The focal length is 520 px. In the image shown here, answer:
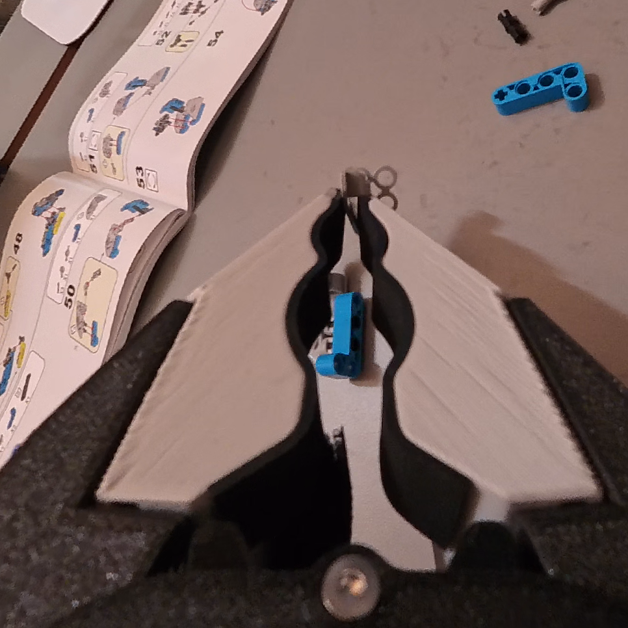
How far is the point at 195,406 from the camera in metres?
0.079

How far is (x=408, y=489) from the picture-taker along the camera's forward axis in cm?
7.8

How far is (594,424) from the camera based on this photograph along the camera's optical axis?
7.2 centimetres

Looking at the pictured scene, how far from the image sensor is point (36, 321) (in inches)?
12.12

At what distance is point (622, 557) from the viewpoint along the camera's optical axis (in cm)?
5.9

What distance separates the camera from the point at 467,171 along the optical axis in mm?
185

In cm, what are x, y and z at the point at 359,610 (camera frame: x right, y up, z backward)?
(0.5, -2.9, -5.6)

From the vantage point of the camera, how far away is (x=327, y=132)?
0.757ft

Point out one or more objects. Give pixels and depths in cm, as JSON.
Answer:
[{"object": "open instruction booklet", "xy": [140, 164], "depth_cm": 28.8}, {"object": "loose blue L-beam", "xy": [542, 90], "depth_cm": 16.7}, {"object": "black pin", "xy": [512, 26], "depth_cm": 18.3}, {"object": "blue L-shaped beam", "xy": [346, 333], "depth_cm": 18.8}]

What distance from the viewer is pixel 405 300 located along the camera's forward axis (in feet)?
0.315
